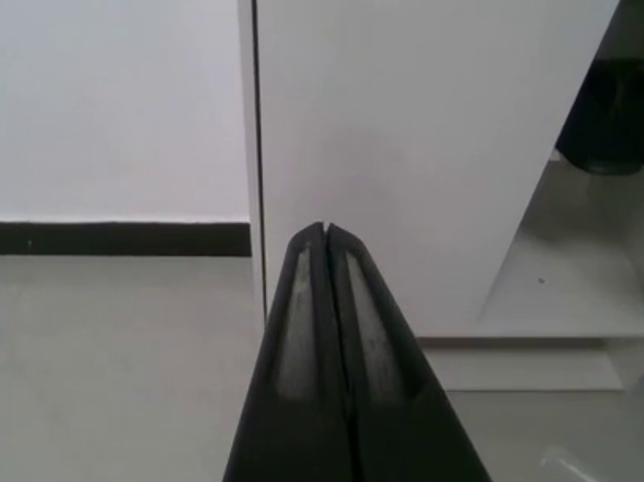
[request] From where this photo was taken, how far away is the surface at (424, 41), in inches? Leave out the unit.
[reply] 12.9
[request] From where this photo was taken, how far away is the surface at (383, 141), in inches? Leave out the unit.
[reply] 14.8
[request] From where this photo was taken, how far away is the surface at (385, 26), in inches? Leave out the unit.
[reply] 12.6
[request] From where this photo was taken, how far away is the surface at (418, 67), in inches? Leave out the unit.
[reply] 13.4
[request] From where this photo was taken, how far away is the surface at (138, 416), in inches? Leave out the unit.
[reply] 23.0
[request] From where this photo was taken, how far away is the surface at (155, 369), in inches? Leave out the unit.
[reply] 24.6
